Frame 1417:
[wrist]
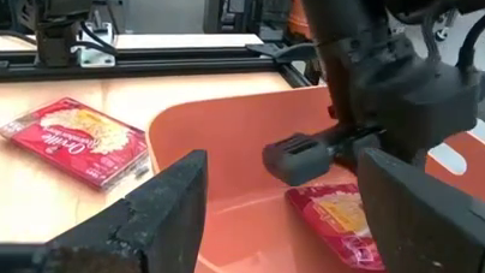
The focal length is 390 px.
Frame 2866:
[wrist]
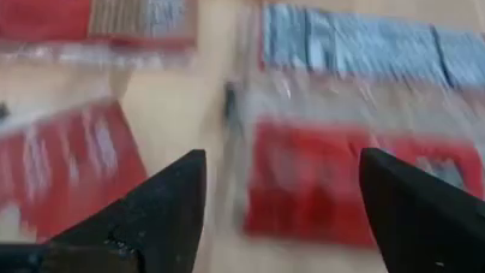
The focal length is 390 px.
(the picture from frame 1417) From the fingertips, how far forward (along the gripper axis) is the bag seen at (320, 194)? 238 mm
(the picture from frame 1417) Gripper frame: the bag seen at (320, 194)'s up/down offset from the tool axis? 174 mm down
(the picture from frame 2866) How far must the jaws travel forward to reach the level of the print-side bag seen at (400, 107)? 45 mm
